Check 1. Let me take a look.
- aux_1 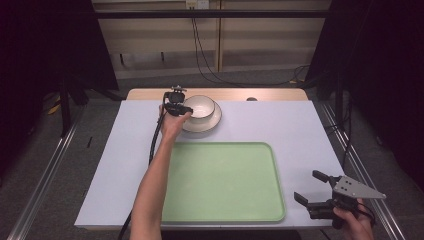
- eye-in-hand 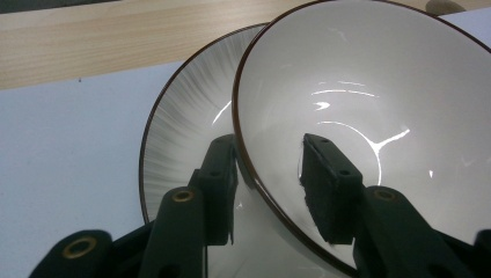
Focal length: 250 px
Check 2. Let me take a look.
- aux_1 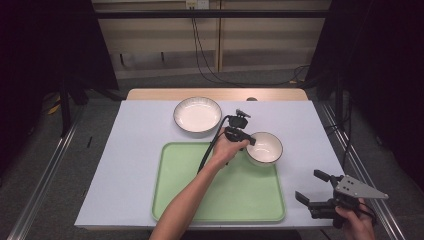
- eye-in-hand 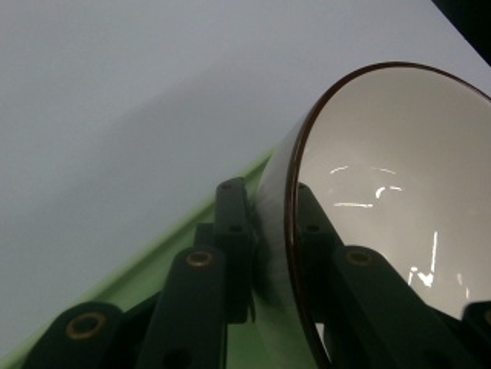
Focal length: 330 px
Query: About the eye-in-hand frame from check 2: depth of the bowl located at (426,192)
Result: 12.8 cm
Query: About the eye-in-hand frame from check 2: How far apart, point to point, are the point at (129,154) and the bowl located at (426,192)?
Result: 11.3 cm
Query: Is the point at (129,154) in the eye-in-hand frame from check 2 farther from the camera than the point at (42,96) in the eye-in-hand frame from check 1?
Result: nope
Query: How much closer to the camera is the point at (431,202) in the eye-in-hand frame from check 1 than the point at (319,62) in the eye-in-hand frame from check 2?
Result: 8.2 cm
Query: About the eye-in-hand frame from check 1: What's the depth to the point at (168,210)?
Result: 6.3 cm
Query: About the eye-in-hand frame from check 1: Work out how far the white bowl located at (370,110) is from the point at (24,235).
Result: 18.5 cm
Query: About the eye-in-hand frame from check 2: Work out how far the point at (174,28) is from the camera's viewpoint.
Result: 15.4 cm
